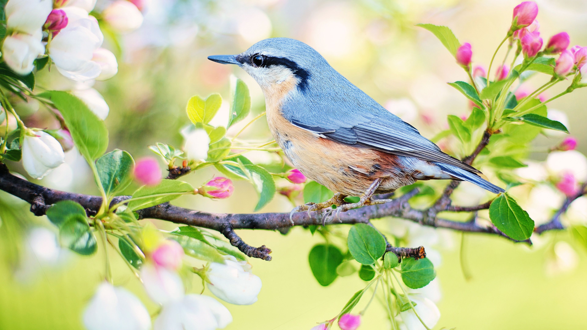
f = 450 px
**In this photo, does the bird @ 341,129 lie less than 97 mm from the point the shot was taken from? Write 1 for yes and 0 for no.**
0

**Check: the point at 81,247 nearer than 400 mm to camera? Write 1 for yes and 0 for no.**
1

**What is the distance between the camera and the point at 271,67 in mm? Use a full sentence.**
The depth of the point at 271,67 is 234 mm.

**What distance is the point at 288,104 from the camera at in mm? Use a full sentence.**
Measured from the camera, the point at 288,104 is 227 mm away.

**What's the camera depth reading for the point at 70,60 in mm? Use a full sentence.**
The range from the camera to the point at 70,60 is 163 mm.

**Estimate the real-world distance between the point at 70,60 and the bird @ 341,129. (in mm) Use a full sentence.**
The straight-line distance between the point at 70,60 and the bird @ 341,129 is 121 mm.

